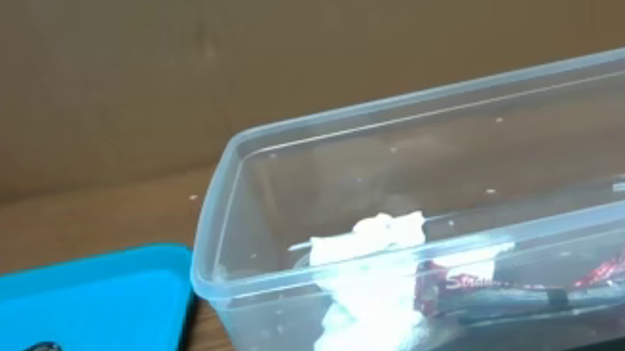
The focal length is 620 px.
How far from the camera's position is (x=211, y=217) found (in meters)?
0.340

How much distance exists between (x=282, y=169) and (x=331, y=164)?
3.5 centimetres

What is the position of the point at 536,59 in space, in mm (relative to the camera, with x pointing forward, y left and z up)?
(582, -220, 113)

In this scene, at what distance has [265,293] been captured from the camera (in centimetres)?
28.0

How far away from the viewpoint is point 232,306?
0.284m

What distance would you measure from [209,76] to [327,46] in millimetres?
121

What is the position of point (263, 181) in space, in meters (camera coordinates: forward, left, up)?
(0.442, 0.034, -0.004)

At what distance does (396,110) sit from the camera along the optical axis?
429mm

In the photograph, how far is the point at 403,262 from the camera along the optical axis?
27.4 cm

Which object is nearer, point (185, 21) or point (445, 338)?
point (445, 338)

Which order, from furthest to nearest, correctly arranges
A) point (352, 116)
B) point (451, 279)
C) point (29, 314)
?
point (29, 314) → point (352, 116) → point (451, 279)

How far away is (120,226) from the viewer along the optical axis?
586mm

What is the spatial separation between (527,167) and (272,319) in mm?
248

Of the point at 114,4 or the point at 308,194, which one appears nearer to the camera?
the point at 308,194

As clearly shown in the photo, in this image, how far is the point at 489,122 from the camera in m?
0.432

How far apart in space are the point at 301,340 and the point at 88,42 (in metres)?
0.425

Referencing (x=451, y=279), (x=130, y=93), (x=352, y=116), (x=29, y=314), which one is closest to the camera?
(x=451, y=279)

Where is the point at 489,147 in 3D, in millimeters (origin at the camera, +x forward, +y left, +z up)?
(441, -130, 21)

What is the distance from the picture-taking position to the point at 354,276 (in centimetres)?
27.8

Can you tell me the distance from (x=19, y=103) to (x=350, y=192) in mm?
387

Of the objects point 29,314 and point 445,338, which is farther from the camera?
point 29,314

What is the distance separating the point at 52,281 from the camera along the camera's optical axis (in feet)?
1.657

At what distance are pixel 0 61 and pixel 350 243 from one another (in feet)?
1.367
